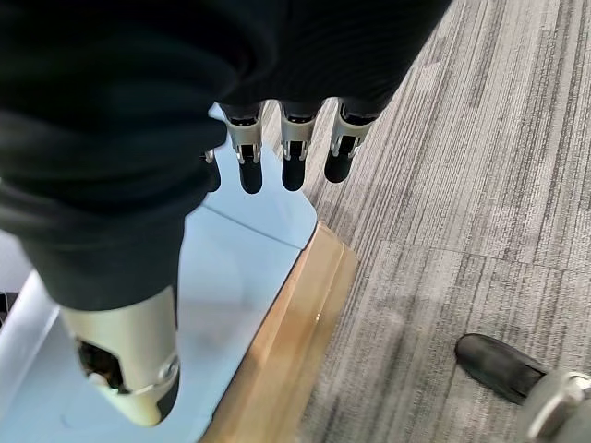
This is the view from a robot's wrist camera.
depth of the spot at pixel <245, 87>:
7.6 centimeters
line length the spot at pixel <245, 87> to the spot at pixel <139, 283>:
5.5 centimeters
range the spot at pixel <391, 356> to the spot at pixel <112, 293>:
53.8 centimeters
